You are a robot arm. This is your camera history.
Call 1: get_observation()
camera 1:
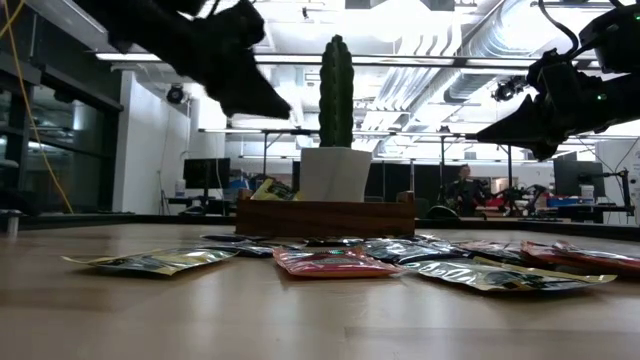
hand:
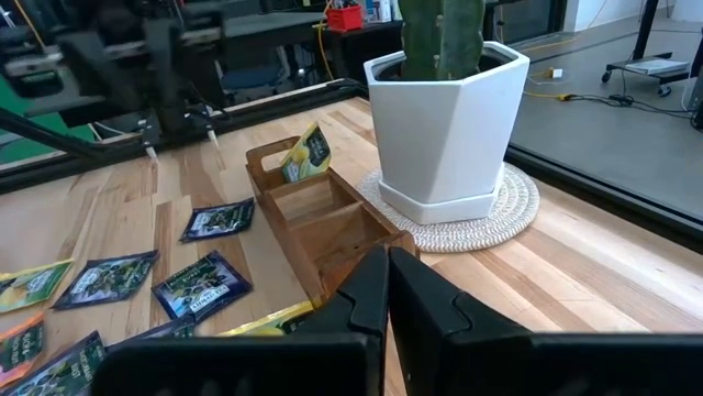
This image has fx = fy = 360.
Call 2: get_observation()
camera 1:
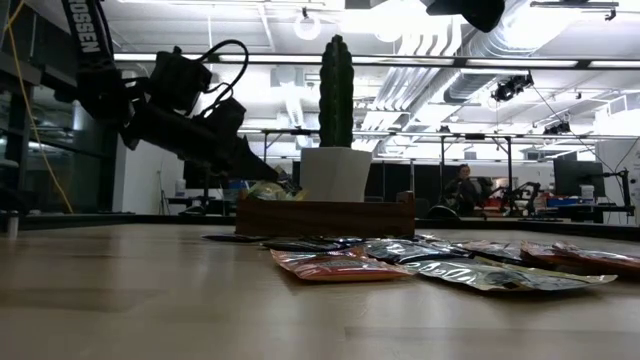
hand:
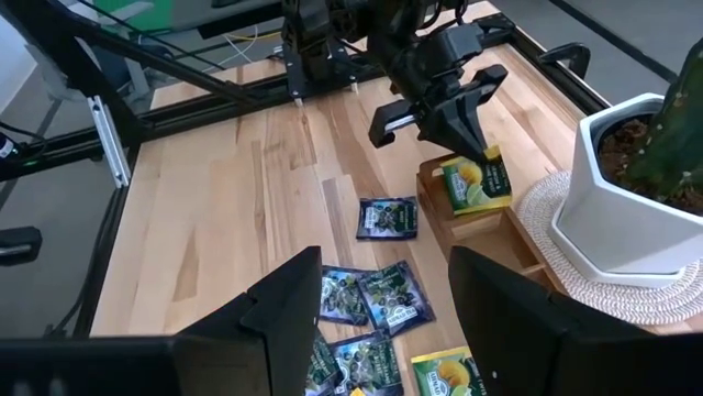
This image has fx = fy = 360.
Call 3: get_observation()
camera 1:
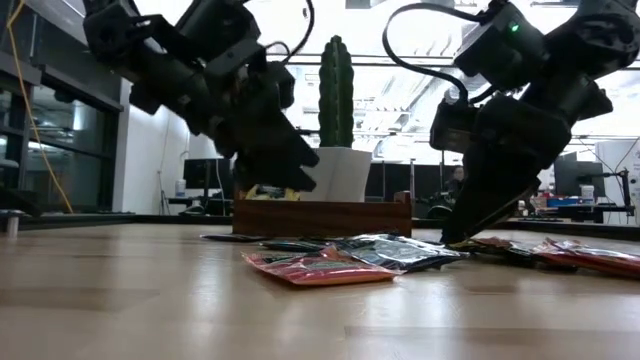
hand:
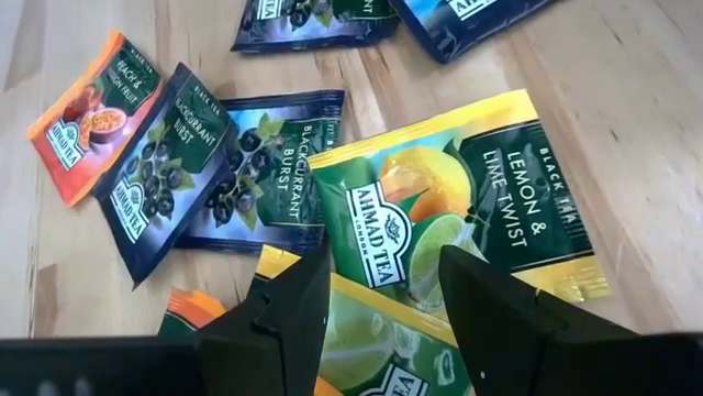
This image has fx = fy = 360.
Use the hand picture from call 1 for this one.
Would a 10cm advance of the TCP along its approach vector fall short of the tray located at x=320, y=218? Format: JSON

{"value": true}

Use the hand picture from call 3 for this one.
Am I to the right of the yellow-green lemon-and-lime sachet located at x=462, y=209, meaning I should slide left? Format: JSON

{"value": false}

